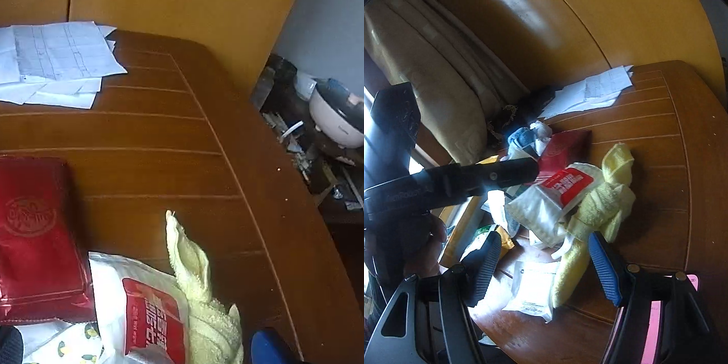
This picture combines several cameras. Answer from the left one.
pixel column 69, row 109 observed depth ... 33.7 cm
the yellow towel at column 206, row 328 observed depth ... 16.8 cm
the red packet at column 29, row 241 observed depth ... 18.0 cm
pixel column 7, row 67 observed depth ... 35.7 cm
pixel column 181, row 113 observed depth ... 39.3 cm
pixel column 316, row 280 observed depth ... 28.0 cm
